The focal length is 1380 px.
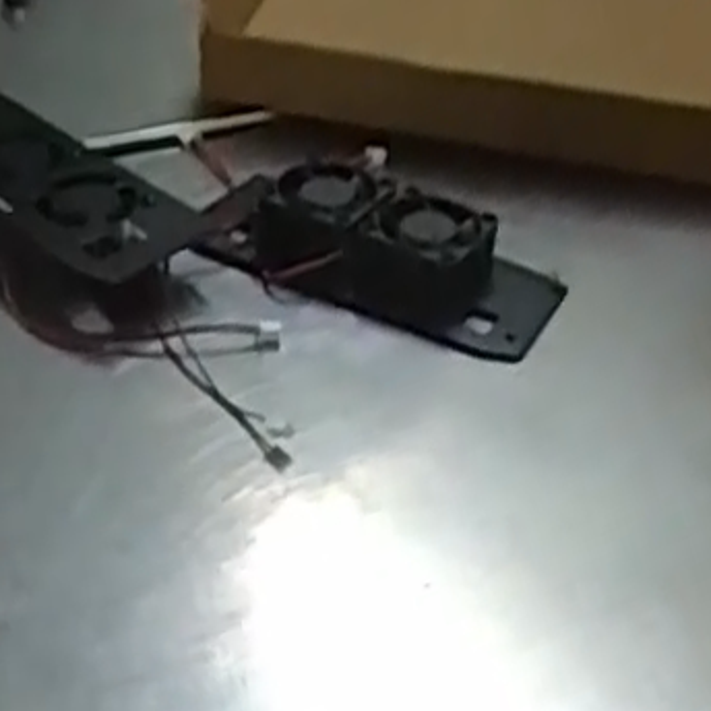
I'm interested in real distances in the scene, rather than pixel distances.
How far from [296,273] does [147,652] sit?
0.178 metres

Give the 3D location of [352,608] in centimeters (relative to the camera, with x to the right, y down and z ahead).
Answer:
(-0.1, 7.1, 38.5)

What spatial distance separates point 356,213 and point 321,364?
0.063m

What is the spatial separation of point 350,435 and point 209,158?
191 millimetres

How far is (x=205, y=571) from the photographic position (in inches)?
15.30

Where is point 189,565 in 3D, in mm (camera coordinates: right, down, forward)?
(-48, 60, 392)

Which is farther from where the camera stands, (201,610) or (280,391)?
(280,391)

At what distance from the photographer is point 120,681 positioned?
1.175ft

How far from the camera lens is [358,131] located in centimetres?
57.7

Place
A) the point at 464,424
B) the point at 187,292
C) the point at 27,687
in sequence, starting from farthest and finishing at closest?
1. the point at 187,292
2. the point at 464,424
3. the point at 27,687

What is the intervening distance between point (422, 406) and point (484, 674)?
100 millimetres

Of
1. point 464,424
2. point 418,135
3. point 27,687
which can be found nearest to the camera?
point 27,687

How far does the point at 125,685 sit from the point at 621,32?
0.449 metres

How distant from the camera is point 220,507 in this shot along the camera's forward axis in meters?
0.410

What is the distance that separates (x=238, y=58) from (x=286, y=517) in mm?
236

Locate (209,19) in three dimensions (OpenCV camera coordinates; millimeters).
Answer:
(-63, -145, 611)

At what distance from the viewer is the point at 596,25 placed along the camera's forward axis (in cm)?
68.7

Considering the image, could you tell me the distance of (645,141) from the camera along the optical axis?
56.7 centimetres

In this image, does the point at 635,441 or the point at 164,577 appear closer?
the point at 164,577

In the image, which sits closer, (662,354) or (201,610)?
(201,610)

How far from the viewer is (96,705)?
1.153 feet

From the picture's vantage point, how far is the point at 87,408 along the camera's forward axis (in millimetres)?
450

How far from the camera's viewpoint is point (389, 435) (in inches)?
17.29
